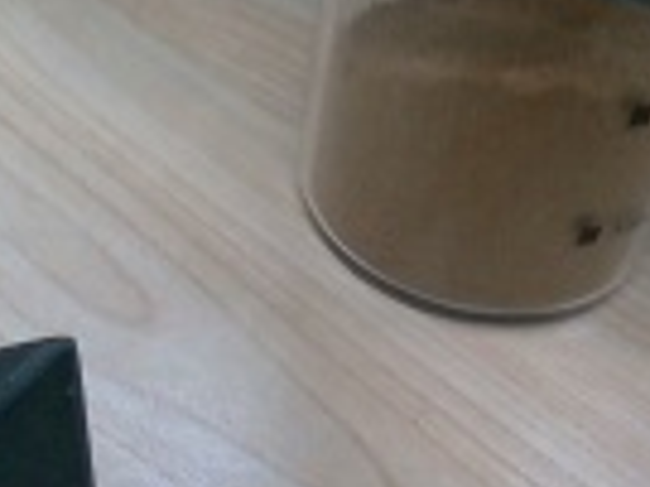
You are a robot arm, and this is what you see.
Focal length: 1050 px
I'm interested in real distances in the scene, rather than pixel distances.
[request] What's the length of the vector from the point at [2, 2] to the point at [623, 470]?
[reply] Around 9.6 cm
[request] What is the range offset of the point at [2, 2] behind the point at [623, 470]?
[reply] Around 4.0 cm
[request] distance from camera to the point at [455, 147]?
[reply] Around 9.8 cm
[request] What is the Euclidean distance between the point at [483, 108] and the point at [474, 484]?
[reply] Around 3.5 cm
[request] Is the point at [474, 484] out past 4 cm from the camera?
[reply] Yes
